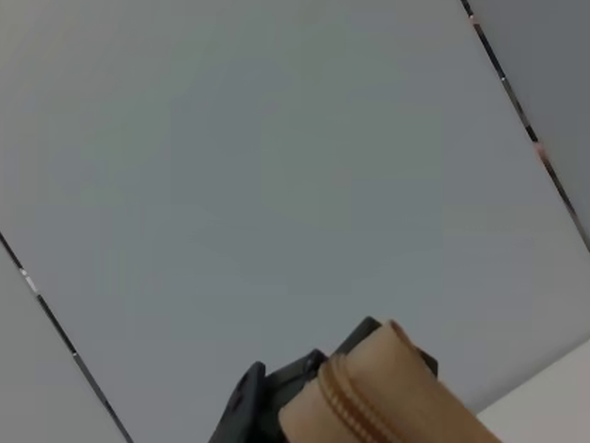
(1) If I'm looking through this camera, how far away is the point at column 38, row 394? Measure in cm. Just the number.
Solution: 66.4
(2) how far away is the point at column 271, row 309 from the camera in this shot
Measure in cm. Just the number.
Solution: 70.1
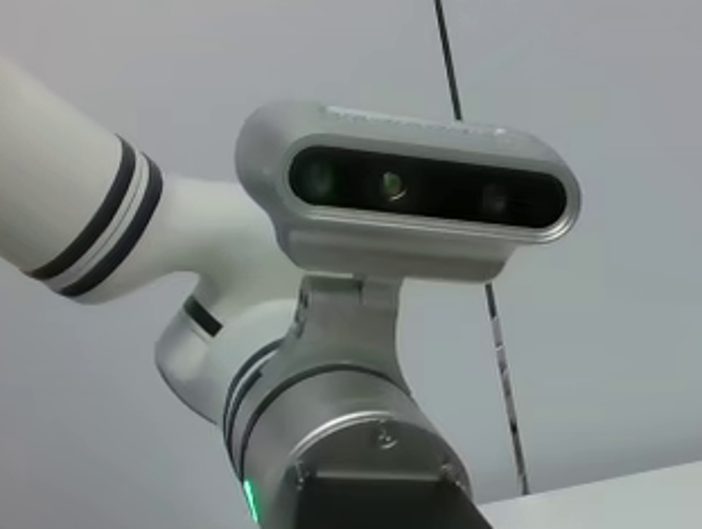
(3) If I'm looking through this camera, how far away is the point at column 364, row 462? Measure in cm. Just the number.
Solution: 40.3
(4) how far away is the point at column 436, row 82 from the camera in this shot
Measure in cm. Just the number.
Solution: 80.4
